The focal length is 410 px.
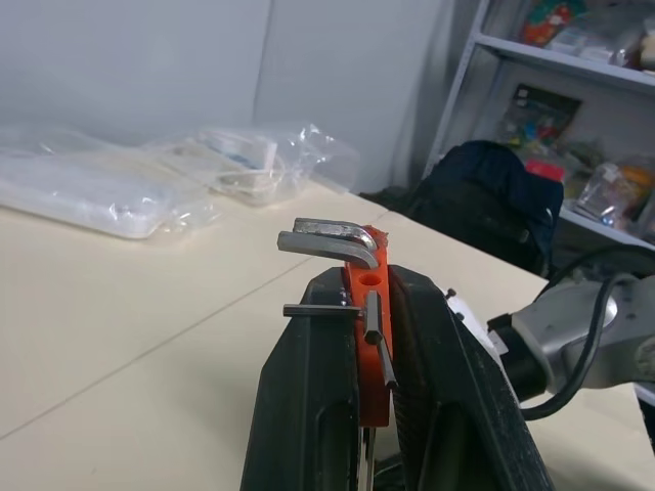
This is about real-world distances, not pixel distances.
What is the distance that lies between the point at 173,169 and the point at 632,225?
1438 mm

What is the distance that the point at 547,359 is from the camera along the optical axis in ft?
0.778

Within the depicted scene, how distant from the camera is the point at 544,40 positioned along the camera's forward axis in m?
1.317

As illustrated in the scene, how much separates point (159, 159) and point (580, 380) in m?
0.618

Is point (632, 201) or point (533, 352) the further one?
point (632, 201)

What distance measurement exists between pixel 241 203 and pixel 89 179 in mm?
201

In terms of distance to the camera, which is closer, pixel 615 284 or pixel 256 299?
pixel 615 284

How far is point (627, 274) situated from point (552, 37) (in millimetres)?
1375

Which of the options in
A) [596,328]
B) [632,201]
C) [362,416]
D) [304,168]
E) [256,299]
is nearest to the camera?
[362,416]

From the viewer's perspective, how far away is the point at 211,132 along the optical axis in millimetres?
697

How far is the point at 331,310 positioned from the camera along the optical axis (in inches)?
2.80

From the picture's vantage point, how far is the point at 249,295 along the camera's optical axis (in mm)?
404

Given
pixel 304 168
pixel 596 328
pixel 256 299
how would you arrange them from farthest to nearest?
pixel 304 168
pixel 256 299
pixel 596 328

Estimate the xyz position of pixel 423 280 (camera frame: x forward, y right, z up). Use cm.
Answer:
(8.2, 1.9, -0.7)

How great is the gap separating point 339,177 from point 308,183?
0.063 m

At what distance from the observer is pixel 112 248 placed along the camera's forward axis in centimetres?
41.3

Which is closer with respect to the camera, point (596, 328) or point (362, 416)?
point (362, 416)

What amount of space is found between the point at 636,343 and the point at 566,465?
149 millimetres

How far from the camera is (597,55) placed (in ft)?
3.985

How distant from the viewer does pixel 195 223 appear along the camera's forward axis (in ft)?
1.622

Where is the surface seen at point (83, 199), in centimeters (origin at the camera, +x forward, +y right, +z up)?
(43.3, -26.7, 5.2)

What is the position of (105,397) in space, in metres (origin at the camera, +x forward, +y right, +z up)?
(0.262, -0.147, -0.099)

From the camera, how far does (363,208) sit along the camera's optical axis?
73.1 centimetres
